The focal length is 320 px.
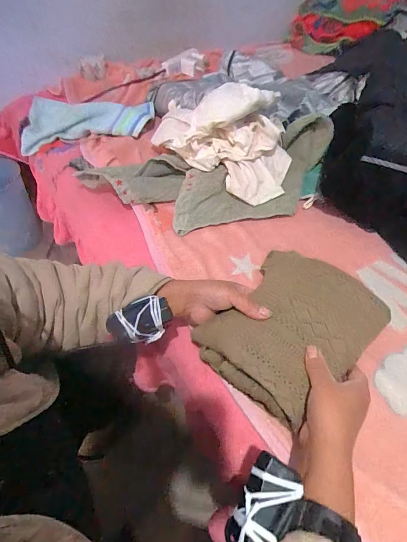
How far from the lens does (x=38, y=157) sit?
0.88 m

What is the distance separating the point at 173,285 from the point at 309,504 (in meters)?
0.26

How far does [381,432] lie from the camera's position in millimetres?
366

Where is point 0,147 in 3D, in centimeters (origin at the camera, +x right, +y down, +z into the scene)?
(-66.1, -40.4, 104.2)

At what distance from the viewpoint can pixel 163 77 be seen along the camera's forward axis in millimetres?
1141

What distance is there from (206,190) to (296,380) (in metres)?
0.44

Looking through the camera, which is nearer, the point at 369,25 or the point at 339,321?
the point at 339,321

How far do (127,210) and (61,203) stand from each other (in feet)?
0.87

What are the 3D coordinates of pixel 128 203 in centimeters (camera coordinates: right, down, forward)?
(-15.1, -13.7, 64.6)

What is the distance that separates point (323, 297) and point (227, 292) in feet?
0.42

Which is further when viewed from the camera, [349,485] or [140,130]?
[140,130]

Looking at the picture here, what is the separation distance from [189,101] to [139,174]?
27.8 cm

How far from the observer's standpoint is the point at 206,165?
683 mm

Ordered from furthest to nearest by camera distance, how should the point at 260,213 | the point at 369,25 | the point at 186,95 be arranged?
the point at 369,25
the point at 186,95
the point at 260,213

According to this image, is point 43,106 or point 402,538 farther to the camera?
point 43,106

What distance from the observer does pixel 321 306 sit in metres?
0.41

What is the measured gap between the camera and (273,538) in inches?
9.66

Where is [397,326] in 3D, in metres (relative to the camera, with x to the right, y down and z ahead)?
(0.289, 0.083, 0.478)

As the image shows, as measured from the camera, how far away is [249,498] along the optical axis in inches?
10.27

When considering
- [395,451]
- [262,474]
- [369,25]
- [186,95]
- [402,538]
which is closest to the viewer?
[262,474]

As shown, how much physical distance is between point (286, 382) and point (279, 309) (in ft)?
0.30

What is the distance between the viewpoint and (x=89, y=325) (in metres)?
0.38

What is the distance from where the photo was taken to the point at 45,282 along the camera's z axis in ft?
1.19
